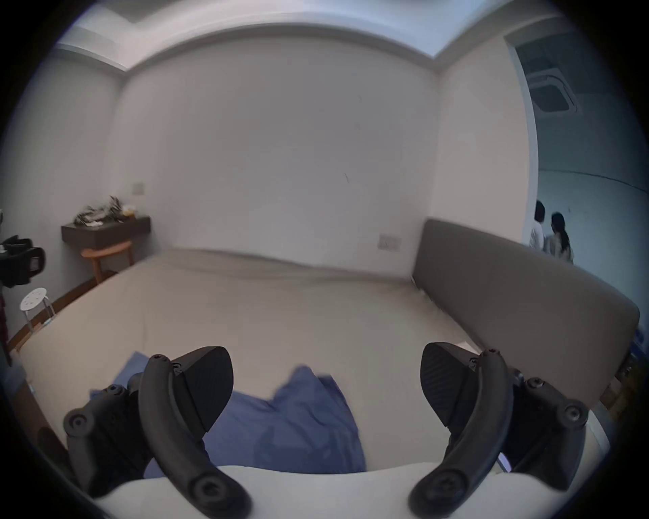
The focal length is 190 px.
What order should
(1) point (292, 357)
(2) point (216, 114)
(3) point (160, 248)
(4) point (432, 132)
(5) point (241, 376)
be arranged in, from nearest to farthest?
(5) point (241, 376)
(1) point (292, 357)
(2) point (216, 114)
(4) point (432, 132)
(3) point (160, 248)

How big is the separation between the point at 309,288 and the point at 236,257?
61.9 cm

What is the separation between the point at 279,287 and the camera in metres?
1.012

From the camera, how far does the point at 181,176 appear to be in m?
1.137

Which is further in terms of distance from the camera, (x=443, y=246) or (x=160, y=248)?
(x=160, y=248)

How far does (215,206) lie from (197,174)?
30.7cm

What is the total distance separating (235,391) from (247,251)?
3.609ft

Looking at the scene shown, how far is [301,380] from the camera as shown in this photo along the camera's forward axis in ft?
1.544

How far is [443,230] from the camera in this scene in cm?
109.9

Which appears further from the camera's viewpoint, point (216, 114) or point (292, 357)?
point (216, 114)

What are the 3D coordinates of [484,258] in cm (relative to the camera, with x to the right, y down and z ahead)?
(78.2, -0.8, 72.5)

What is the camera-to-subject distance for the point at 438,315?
944mm

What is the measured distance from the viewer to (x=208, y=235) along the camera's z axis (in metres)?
1.302

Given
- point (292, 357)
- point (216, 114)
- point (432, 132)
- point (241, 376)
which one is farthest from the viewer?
point (432, 132)

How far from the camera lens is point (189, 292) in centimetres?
77.8

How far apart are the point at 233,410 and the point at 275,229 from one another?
1154 mm

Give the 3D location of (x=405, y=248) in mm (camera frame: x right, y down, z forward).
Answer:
(639, -91, 1427)

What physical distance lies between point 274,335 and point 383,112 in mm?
1558

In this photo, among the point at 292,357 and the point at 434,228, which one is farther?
the point at 434,228

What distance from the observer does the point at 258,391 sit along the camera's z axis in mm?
417

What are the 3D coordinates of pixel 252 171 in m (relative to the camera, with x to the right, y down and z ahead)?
(-0.495, -0.616, 1.186)

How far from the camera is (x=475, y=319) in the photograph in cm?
72.8

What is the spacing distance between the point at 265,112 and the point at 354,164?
2.426 feet
